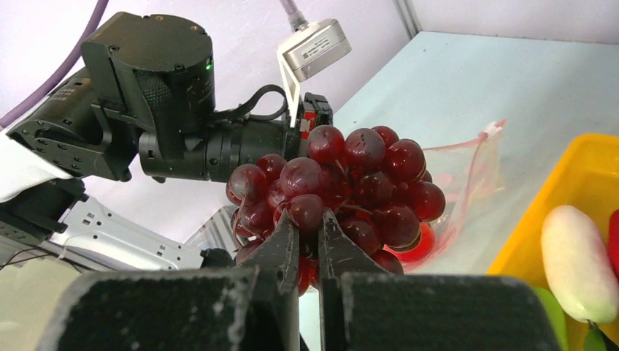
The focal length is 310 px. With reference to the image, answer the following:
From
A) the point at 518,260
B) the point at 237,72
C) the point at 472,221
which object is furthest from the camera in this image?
the point at 237,72

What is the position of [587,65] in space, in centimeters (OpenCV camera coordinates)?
(45.4, -18.3, 51.1)

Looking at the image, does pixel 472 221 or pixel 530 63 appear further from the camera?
pixel 530 63

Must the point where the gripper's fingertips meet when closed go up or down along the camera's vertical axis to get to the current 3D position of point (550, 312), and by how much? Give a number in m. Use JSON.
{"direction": "down", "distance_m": 0.121}

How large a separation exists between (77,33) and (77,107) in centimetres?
46.8

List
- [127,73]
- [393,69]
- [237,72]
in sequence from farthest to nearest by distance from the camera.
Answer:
[393,69] > [237,72] > [127,73]

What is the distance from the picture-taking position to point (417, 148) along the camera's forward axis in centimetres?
15.2

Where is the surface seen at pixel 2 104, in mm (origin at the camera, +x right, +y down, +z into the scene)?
(-545, -128, 549)

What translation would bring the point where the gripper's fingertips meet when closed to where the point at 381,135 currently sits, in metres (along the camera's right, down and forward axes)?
(0.036, -0.038, 0.011)

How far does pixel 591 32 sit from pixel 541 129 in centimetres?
20.8

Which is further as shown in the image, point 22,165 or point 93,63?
point 22,165

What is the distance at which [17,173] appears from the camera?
0.936ft

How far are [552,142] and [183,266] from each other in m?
0.591

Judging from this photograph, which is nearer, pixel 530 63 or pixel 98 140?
pixel 98 140

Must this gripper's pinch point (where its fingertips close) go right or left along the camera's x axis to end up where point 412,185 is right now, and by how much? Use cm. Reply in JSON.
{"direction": "right", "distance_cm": 4.9}

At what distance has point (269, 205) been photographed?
0.152 m

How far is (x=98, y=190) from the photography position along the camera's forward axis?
0.699 meters

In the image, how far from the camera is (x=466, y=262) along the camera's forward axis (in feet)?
1.424

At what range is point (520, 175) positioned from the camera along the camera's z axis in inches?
18.28

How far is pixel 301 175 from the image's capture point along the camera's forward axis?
0.453 feet

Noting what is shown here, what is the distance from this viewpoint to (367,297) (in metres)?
0.033

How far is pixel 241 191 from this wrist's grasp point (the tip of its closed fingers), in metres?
0.035

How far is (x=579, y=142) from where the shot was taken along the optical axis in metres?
0.389

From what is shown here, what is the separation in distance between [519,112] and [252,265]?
0.599 meters

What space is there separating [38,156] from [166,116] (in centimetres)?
13.3

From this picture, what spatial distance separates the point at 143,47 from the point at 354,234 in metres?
0.152

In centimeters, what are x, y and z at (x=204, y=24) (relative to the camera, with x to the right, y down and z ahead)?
(-22.3, -31.3, 64.2)
